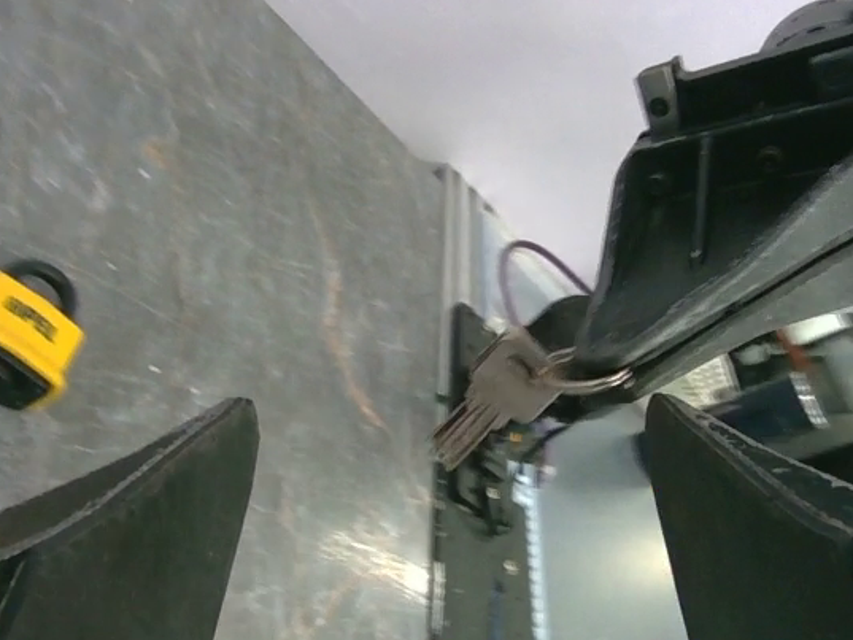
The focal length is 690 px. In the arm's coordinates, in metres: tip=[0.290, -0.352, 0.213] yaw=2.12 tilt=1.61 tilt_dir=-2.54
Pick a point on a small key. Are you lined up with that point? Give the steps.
Small key: at (509, 396)
Where the gripper would land if lowered vertically: (14, 629)
Error right in the picture ≈ 0.012 m
Error up in the picture ≈ 0.006 m
Picture right, in the arm's axes = (cos(yaw), sin(yaw)) = (cos(2.12), sin(2.12)) = (-0.522, 0.853)
Picture up, in the arm's axes = (-sin(yaw), cos(yaw)) = (-0.853, -0.522)
Move = error right · picture right + error up · picture up = 0.012 · (-0.522, 0.853) + 0.006 · (-0.853, -0.522) = (-0.011, 0.007) m
Goal = tip + move = (0.290, -0.352) + (-0.011, 0.007) = (0.279, -0.345) m
Length of the move = √((-0.011)² + 0.007²) = 0.013 m
Lined up (within 0.02 m)? 0.013 < 0.02, so yes
